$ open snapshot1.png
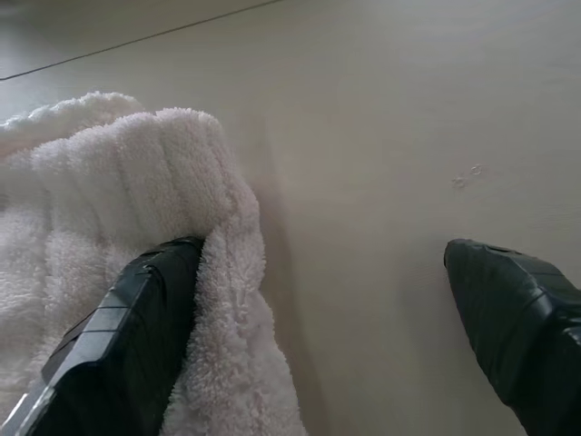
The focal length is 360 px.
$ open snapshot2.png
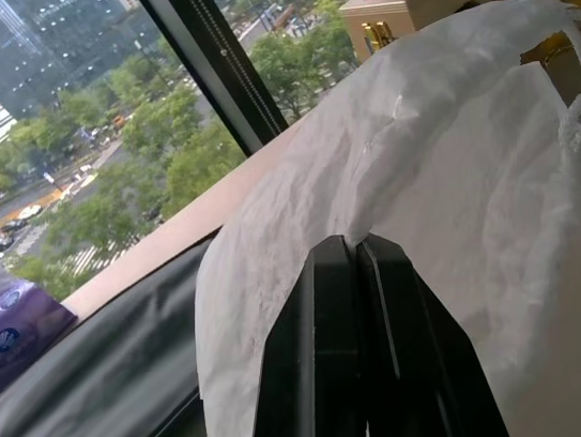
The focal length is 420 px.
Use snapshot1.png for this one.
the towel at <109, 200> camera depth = 9.8 centimeters.
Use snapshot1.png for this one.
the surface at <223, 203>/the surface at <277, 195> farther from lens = The surface at <277, 195>.
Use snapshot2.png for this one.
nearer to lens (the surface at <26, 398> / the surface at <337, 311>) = The surface at <337, 311>.
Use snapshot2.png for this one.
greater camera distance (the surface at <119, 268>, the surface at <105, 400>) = The surface at <119, 268>.
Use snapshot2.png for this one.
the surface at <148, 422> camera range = 26.6 centimeters.
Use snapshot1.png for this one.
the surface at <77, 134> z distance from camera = 10.2 centimeters.
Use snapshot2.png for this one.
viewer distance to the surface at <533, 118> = 13.3 centimeters.
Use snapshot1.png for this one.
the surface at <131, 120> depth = 9.4 centimeters.
